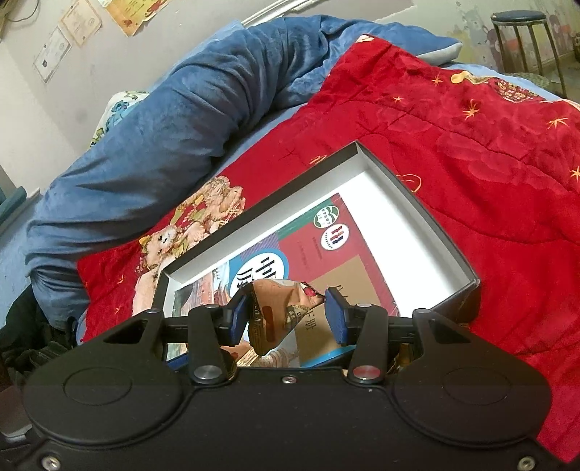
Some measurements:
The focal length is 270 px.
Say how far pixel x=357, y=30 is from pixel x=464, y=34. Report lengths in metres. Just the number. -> 0.793
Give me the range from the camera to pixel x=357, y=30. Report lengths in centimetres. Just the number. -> 55.9
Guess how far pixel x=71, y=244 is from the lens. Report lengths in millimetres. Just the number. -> 542
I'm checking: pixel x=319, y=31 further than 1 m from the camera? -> no
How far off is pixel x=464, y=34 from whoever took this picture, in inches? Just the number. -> 32.0
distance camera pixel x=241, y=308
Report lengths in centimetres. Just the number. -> 11.2
